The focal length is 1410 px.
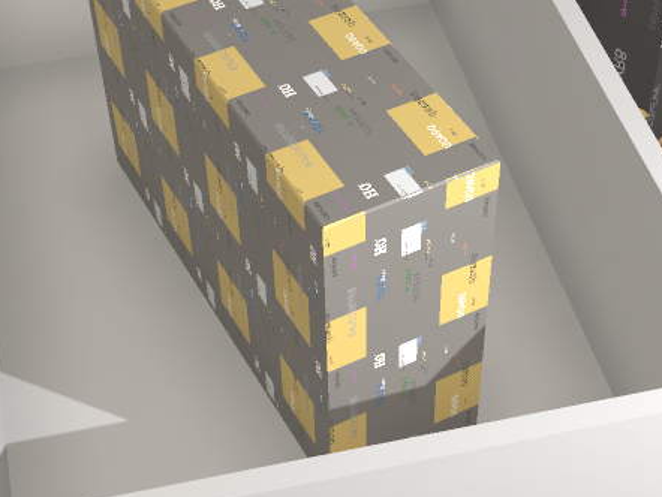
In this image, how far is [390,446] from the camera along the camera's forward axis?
41.0 cm

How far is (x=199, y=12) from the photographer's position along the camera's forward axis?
1.687ft

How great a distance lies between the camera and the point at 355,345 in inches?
18.96

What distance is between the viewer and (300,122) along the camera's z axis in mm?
470

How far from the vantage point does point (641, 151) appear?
0.498 metres

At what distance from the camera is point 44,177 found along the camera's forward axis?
0.669 meters
